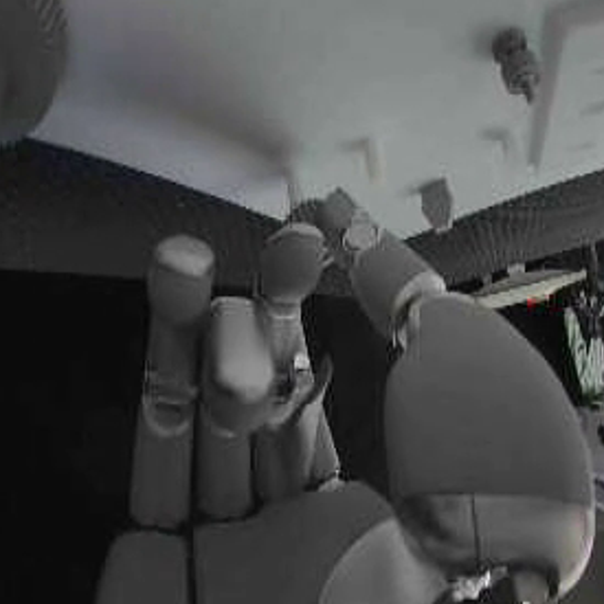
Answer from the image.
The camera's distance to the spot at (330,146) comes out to 0.13 metres.
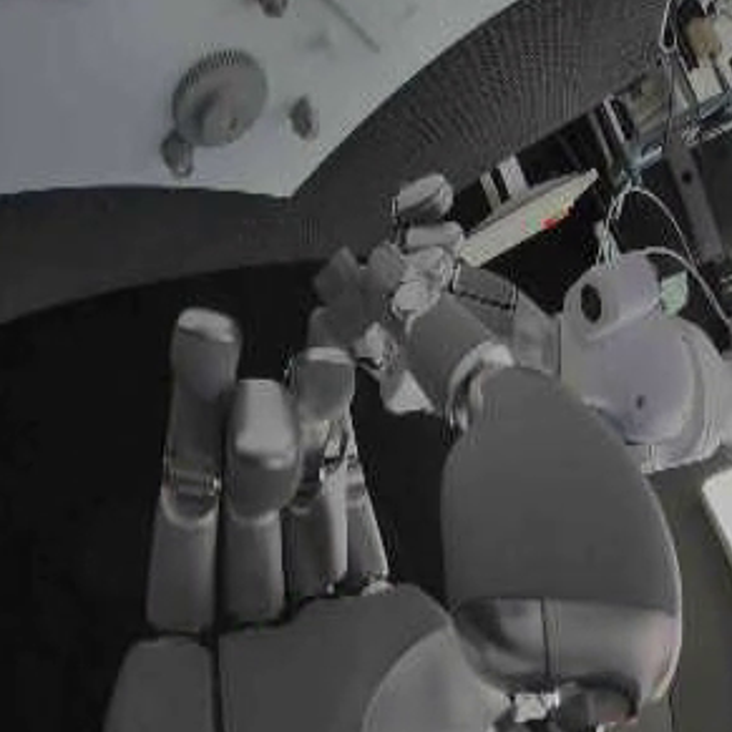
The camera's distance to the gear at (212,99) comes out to 0.17 metres.
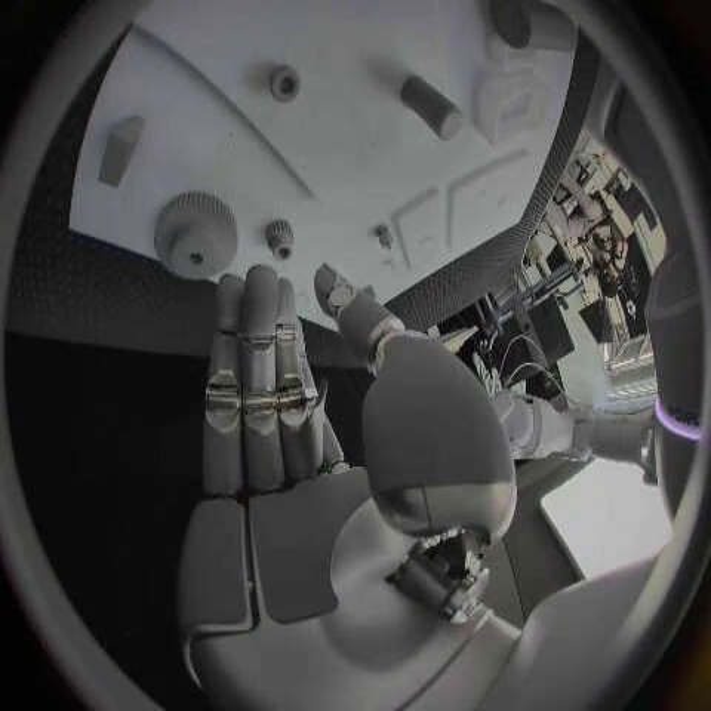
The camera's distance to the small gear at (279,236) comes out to 0.13 metres.
